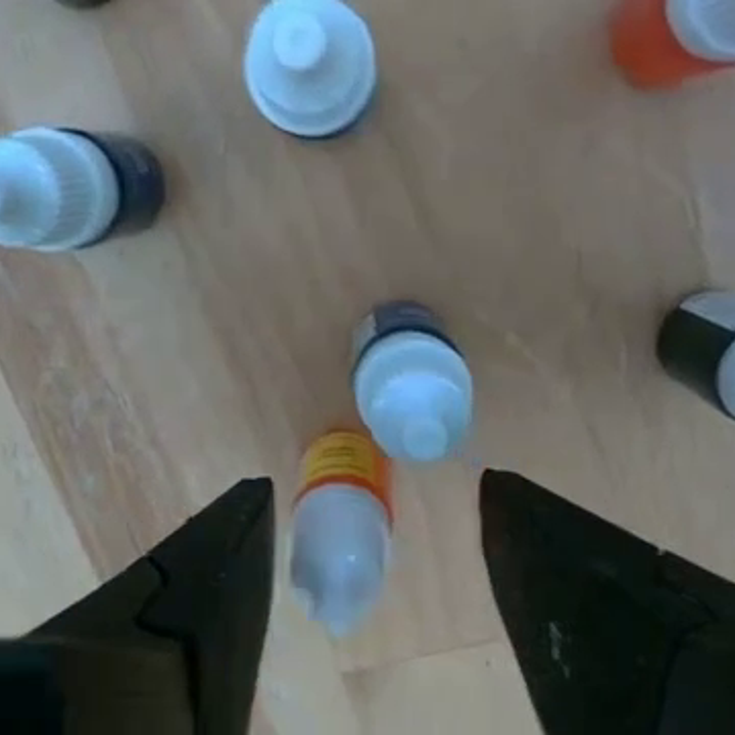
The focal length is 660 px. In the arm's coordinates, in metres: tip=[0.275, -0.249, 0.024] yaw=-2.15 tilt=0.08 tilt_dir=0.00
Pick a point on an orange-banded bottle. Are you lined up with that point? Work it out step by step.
Orange-banded bottle: pixel (335, 519)
Going straight down, the gripper lands at: (372, 489)
Offset right in the picture ≈ -0.006 m
Offset up in the picture ≈ -0.002 m
Picture right, in the arm's axes = (cos(yaw), sin(yaw)) = (cos(-2.15), sin(-2.15)) = (-0.547, -0.837)
Picture up, in the arm's axes = (-sin(yaw), cos(yaw)) = (0.837, -0.547)
Move = offset right * picture right + offset up * picture up = -0.006 * (-0.547, -0.837) + (-0.002) * (0.837, -0.547) = (0.002, 0.006) m
New position = tip + move = (0.275, -0.249) + (0.002, 0.006) = (0.277, -0.243) m
Length of the move = sqrt(0.002^2 + 0.006^2) = 0.006 m
Lined up (within 0.02 m)? 0.006 < 0.02, so yes
